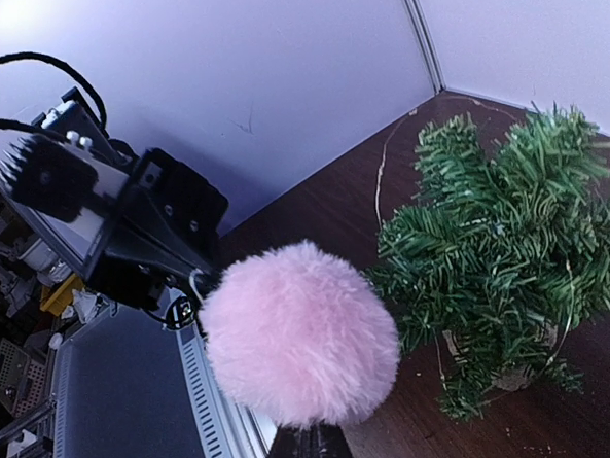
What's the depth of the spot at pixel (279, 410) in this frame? 7.7 centimetres.
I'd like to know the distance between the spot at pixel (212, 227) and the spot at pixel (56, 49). 60.8 centimetres.
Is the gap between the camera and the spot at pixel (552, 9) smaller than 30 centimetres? No.
